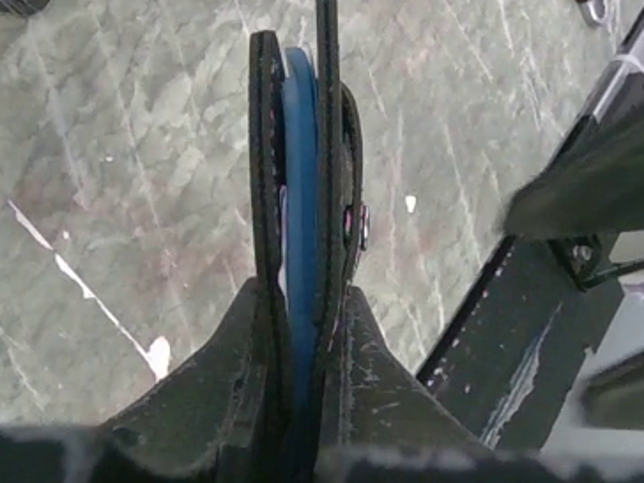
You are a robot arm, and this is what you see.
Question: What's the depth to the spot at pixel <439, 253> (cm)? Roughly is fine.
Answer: Approximately 46 cm.

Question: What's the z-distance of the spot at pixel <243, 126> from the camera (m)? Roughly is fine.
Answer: Approximately 0.36 m.

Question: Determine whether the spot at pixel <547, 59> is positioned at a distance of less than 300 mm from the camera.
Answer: No.

